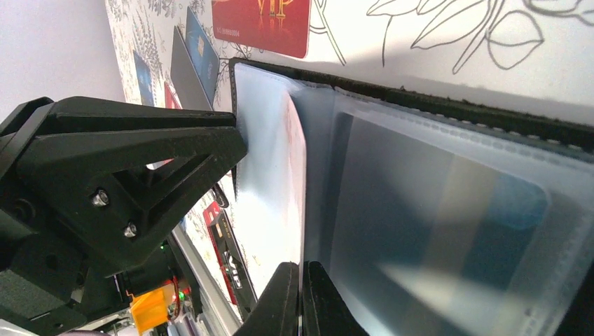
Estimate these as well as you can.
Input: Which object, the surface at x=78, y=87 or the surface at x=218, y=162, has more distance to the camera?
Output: surface at x=78, y=87
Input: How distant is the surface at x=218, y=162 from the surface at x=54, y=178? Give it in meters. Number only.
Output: 0.061
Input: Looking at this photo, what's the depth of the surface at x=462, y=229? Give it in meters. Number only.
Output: 0.068
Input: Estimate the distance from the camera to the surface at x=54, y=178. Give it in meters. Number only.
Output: 0.104
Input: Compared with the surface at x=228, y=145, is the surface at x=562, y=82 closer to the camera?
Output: yep
